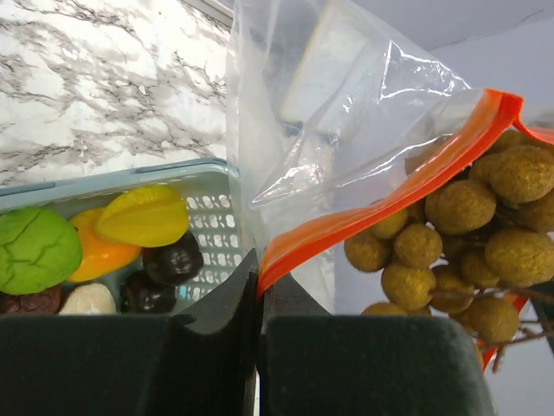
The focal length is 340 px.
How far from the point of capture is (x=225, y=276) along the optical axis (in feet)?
1.298

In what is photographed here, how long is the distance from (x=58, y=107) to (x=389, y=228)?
37.6 centimetres

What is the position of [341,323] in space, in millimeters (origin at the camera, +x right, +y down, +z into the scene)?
(6, 11, 33)

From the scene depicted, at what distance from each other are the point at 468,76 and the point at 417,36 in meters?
0.137

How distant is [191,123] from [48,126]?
0.189m

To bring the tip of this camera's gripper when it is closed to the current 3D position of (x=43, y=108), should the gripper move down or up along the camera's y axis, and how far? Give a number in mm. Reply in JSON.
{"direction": "up", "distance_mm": 124}

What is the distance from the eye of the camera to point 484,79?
684 millimetres

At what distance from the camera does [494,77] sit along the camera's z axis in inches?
26.53

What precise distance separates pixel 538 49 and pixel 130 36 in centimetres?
71.1

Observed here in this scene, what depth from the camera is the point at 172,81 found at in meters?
0.468

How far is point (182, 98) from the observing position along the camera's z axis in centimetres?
48.0

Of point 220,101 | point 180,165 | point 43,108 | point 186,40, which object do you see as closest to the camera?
point 180,165

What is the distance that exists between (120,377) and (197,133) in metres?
0.503

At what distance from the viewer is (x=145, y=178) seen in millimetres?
254

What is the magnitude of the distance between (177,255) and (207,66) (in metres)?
0.316

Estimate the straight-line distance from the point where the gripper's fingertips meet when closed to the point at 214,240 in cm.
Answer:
24.6

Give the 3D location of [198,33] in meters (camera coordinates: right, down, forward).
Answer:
(-0.122, -0.268, 0.505)

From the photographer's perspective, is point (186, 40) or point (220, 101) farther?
point (220, 101)

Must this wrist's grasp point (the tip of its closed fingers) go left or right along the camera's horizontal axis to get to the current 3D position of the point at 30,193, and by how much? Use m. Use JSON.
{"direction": "left", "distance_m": 0.135}

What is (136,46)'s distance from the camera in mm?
425

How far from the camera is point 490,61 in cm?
67.7

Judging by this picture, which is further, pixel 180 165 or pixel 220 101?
pixel 220 101

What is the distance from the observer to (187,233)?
0.374 m

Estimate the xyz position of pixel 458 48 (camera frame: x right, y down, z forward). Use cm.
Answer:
(37.7, -34.8, 71.0)

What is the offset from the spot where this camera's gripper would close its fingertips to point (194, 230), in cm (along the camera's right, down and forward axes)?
(-9.1, 0.3, 24.1)

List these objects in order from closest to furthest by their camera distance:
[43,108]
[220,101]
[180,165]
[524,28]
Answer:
[180,165] → [43,108] → [220,101] → [524,28]

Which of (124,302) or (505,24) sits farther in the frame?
(505,24)
